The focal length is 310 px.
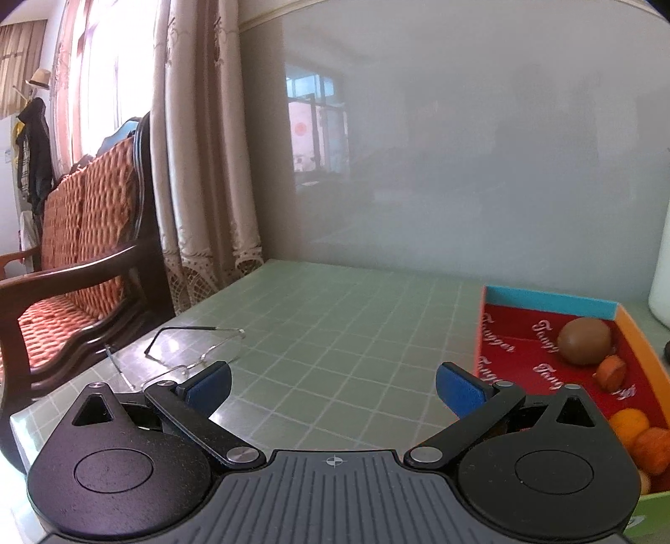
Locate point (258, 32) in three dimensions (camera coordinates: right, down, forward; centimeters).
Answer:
(-16.5, -55.1, 48.6)

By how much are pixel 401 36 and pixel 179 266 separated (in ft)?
1.985

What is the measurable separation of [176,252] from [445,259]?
0.513 metres

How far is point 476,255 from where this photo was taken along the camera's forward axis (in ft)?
1.557

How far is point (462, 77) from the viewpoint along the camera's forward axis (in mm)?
376

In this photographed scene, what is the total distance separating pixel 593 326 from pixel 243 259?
59.6cm

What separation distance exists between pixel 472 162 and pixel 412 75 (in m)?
0.176

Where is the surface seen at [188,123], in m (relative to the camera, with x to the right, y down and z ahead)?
(-0.278, -0.314, 0.485)

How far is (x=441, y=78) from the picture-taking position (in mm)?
391

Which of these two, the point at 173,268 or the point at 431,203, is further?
the point at 173,268

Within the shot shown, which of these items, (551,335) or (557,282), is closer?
(551,335)

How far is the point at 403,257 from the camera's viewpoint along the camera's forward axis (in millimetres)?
537

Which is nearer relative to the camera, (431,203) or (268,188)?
(431,203)

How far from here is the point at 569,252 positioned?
1.293ft

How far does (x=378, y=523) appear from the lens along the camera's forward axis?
42mm

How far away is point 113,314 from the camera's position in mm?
609

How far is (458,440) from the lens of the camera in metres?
0.066

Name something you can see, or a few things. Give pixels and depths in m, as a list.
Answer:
- brown fruit (585, 341): 0.225 m
